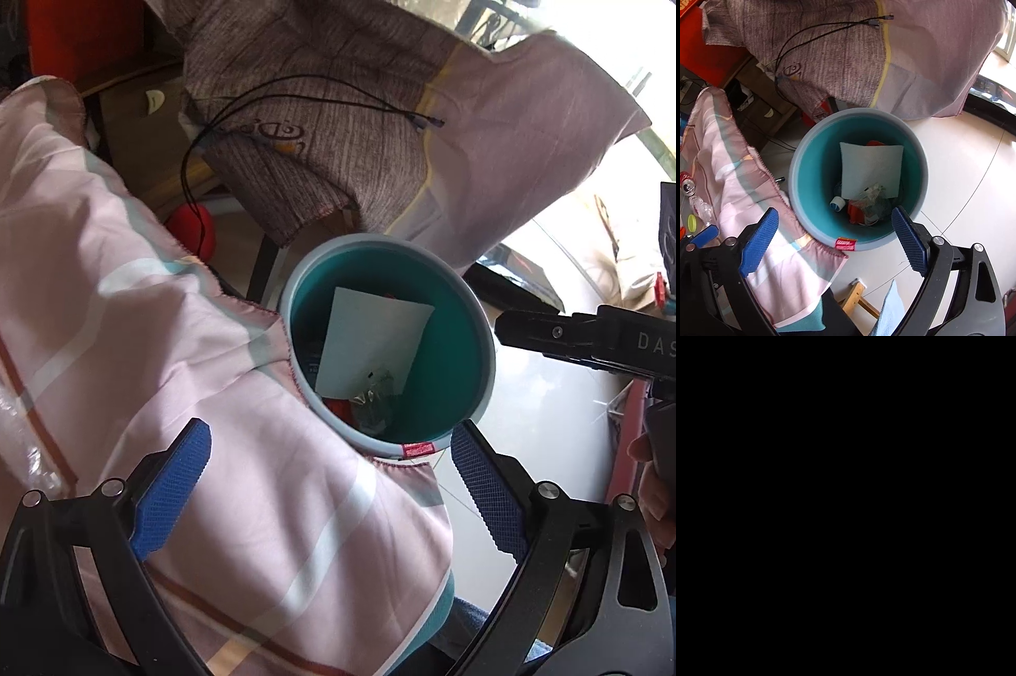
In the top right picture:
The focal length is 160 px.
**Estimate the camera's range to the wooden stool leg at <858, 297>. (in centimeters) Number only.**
45.3

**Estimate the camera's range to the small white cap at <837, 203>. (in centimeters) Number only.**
35.0

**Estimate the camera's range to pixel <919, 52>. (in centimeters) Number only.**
26.0

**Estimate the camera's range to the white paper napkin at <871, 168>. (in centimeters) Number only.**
31.5

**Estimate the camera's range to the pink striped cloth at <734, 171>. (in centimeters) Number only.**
21.6

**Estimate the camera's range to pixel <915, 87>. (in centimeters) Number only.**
31.8

